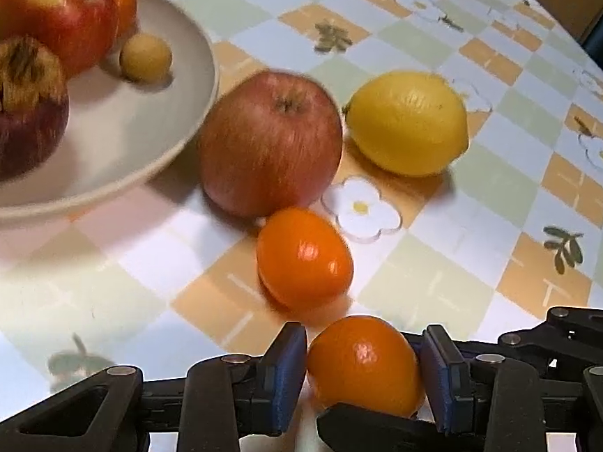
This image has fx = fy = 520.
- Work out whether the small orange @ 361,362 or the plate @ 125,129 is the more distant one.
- It's the plate.
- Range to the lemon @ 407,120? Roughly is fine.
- I'd say 25 centimeters.
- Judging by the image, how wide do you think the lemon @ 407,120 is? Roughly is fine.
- The lemon @ 407,120: about 6 centimeters.
